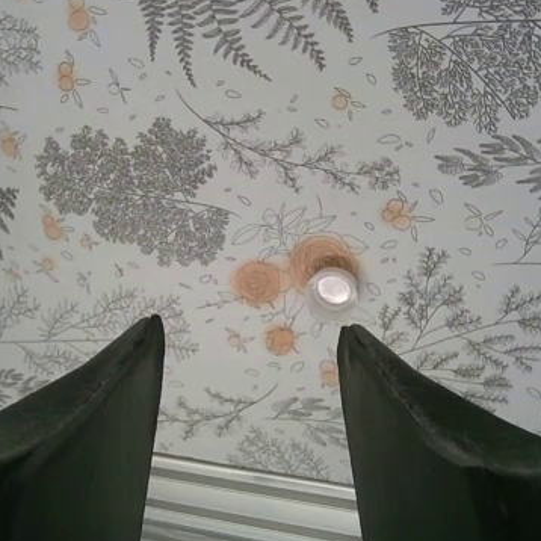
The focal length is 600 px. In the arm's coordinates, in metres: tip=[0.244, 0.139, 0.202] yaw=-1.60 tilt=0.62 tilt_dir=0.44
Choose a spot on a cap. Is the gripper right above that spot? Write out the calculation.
Cap: at (333, 287)
Spot straight below the gripper: (362, 186)
Offset right in the picture ≈ -0.013 m
Offset up in the picture ≈ -0.059 m
Picture right, in the arm's axes = (cos(yaw), sin(yaw)) = (cos(-1.60), sin(-1.60)) = (-0.029, -1.000)
Picture up, in the arm's axes = (-sin(yaw), cos(yaw)) = (1.000, -0.029)
Move = offset right × picture right + offset up × picture up = -0.013 × (-0.029, -1.000) + (-0.059) × (1.000, -0.029) = (-0.059, 0.015) m
Goal = tip + move = (0.244, 0.139) + (-0.059, 0.015) = (0.185, 0.154) m
Length of the move = √((-0.059)² + 0.015²) = 0.061 m
Lined up (within 0.02 m)? 0.061 ≥ 0.02, so no
